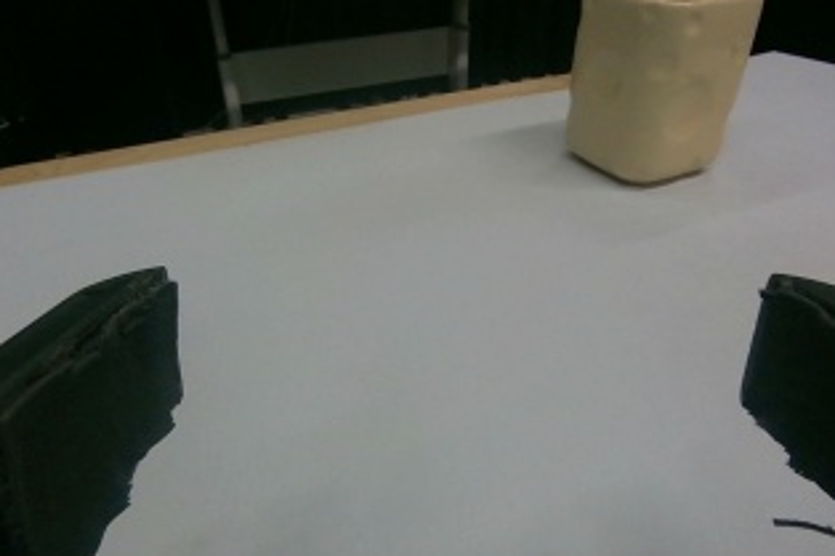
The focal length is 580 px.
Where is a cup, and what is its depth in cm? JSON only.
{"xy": [666, 27], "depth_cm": 31.5}
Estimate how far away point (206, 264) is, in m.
0.306
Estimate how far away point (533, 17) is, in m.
2.020
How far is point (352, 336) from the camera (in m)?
0.257
